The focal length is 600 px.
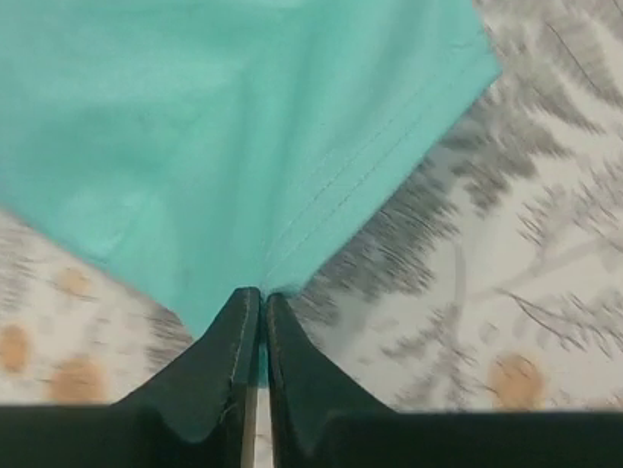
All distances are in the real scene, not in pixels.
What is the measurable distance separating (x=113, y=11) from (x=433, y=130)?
0.149m

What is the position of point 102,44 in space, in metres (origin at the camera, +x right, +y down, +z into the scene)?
(-0.089, -0.080, 0.247)

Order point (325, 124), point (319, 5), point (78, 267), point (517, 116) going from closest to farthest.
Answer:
point (325, 124)
point (319, 5)
point (517, 116)
point (78, 267)

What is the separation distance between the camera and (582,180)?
225mm

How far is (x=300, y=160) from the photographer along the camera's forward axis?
0.188 m

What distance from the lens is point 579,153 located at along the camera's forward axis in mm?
226

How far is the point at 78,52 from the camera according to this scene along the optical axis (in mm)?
251

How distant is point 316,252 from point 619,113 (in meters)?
0.130

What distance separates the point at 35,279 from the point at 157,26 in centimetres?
13.0

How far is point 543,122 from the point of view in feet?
0.751

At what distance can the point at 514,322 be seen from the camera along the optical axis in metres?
0.228

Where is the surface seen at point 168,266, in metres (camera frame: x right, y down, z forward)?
(-0.054, 0.012, 0.224)

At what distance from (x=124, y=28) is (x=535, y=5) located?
0.536 ft

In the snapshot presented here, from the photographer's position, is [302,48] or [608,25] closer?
[302,48]

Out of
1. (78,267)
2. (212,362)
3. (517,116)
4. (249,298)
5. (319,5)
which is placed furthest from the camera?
(78,267)

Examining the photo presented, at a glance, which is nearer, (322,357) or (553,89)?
(322,357)

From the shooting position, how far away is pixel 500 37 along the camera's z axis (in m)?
0.233

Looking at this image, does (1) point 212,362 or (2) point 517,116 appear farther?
(2) point 517,116

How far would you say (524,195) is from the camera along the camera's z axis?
229 mm

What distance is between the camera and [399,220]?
23.8cm

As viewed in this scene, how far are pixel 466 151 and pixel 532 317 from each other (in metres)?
0.067

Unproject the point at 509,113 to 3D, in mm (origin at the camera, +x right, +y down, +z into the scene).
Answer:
(75, -45, 232)

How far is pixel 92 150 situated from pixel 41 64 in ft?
0.161
